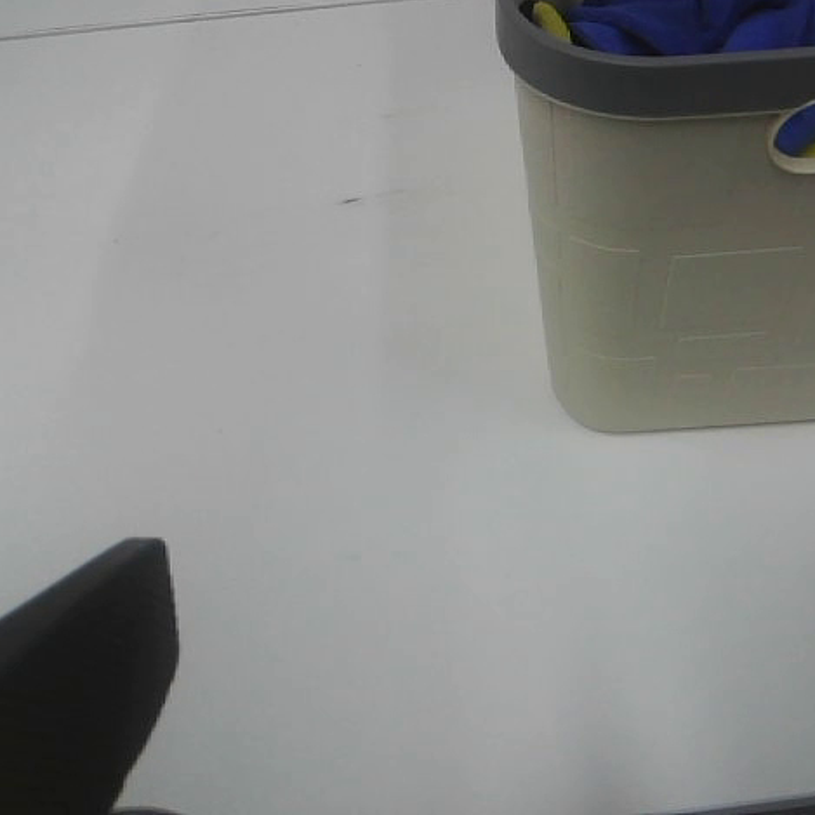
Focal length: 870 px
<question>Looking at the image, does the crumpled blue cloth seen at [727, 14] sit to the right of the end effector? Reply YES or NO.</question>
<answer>YES</answer>
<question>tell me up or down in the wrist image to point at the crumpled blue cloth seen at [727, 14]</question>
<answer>up</answer>
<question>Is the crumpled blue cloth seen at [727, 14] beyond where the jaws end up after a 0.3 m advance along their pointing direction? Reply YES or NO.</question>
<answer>YES</answer>
